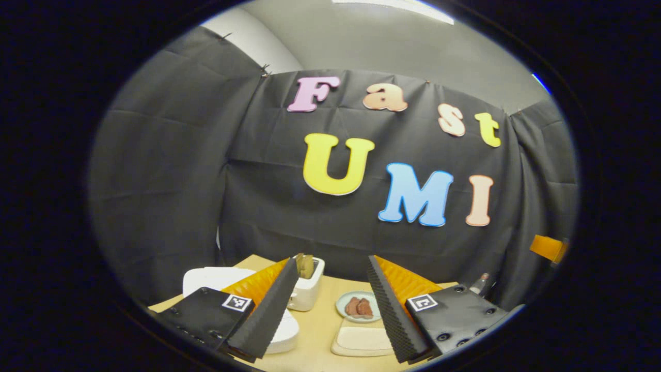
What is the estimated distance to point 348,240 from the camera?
2.493 feet

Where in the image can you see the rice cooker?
(217, 281)

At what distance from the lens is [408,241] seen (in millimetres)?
701

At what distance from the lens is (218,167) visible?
32.04 inches

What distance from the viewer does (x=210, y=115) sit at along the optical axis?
0.65 meters

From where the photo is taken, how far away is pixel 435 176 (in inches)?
26.52

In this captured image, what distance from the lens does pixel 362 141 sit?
0.75 m

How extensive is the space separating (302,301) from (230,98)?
1206mm

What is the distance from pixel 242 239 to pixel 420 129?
123.6 cm

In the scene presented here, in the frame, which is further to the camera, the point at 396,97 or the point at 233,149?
the point at 233,149

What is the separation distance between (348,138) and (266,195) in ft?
1.79

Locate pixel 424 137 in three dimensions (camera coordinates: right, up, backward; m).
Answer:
(0.470, 0.291, -0.700)

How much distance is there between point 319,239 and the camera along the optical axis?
78.6 centimetres

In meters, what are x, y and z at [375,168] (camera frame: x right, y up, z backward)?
(0.209, 0.105, -0.743)

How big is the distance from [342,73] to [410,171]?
0.79 m

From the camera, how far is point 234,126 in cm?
84.1

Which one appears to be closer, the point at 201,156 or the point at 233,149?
the point at 201,156
